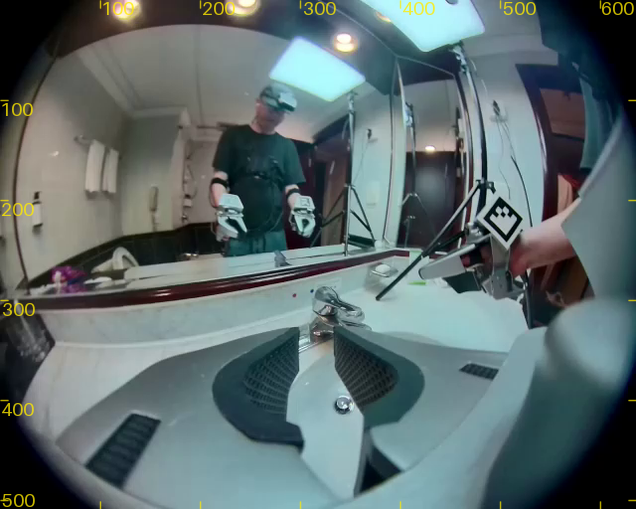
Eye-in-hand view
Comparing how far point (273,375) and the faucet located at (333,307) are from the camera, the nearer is point (273,375).
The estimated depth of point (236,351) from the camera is 0.069m.
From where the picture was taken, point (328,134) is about 1.499m away.
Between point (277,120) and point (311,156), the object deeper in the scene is point (311,156).
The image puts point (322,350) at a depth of 0.276m.
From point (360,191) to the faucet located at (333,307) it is 0.972m.
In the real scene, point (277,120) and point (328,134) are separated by 1.093m, point to point.
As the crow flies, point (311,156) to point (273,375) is 2.117m.
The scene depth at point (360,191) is 1.024m.
